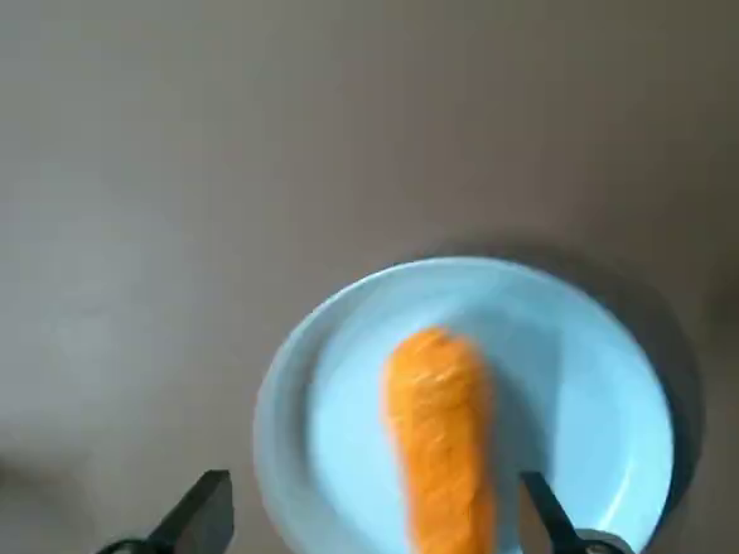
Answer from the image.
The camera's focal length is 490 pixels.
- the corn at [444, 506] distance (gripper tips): 6.7 cm
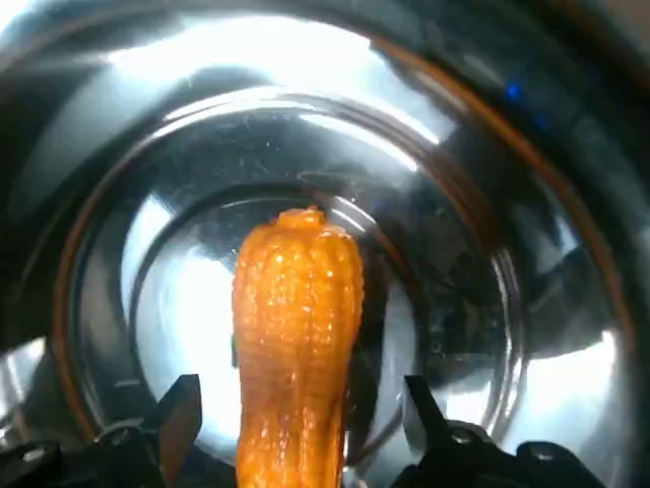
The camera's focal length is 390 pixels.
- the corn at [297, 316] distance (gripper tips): 4.8 cm
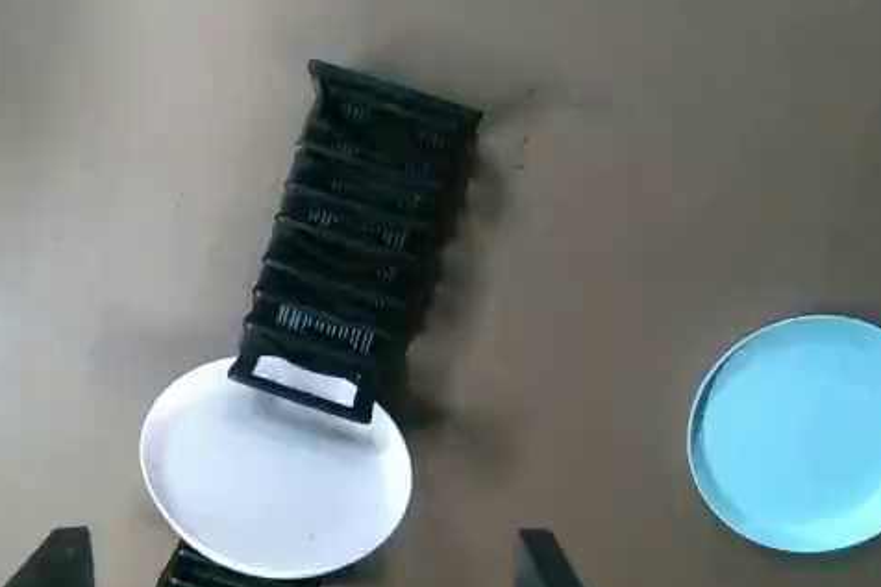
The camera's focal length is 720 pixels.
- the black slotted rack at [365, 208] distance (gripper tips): 37.5 cm
